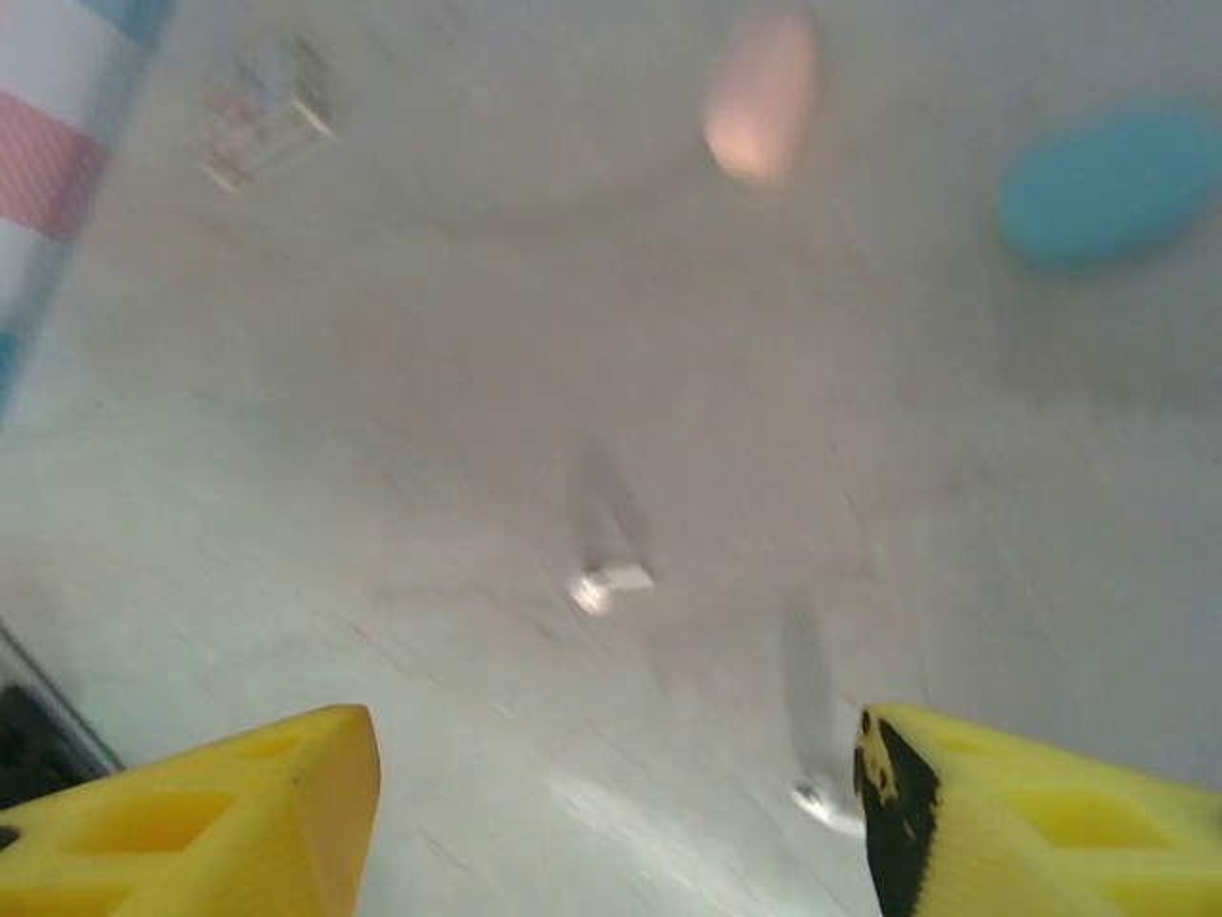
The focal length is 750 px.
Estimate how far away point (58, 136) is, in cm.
59.1
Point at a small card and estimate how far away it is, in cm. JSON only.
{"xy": [268, 125], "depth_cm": 44.4}
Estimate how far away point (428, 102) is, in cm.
41.1
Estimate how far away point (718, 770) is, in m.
0.275
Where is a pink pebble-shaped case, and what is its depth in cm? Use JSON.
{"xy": [764, 96], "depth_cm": 27.4}
